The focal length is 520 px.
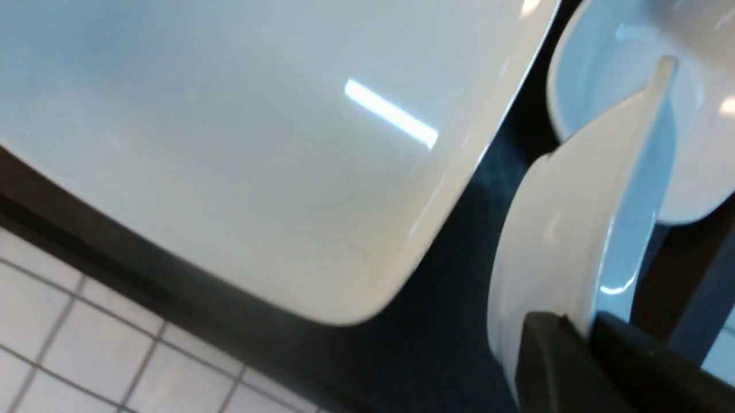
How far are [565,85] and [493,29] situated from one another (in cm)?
4.9

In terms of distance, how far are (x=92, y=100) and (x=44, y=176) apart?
4.7cm

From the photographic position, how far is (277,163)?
273 mm

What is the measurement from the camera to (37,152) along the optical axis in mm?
250

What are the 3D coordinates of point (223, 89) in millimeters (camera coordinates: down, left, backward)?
(-65, 79, -268)

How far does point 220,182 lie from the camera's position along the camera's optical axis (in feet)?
0.883

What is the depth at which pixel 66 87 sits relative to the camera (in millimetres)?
256

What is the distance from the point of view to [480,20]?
280mm

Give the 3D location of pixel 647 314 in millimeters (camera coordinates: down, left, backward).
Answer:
(56, -152, -296)

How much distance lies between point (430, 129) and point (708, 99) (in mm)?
164

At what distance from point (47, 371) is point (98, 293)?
4.8 centimetres

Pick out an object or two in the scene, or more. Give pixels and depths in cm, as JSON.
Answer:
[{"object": "plate", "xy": [258, 143], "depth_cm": 27.2}]

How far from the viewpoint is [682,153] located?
30.1 cm

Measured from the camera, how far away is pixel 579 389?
7.7 centimetres

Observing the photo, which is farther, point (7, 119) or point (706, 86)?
point (706, 86)

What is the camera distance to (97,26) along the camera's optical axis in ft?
0.845
